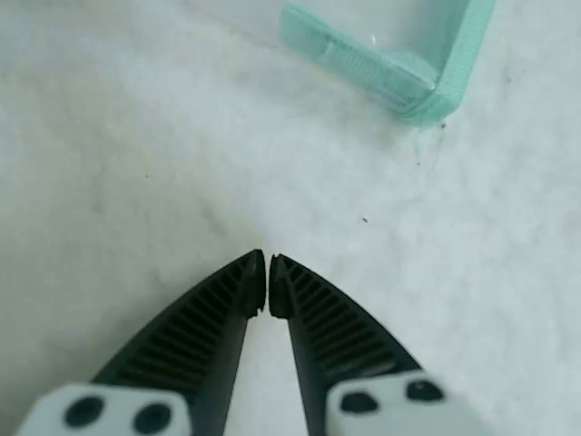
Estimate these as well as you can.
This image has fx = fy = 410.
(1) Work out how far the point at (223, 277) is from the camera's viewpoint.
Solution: 4.9 in.
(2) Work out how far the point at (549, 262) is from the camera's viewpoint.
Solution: 7.7 in.
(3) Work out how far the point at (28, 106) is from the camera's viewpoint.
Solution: 6.3 in.
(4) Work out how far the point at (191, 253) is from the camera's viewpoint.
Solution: 6.4 in.
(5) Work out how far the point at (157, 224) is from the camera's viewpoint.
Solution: 6.3 in.
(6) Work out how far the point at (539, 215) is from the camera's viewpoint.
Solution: 7.8 in.
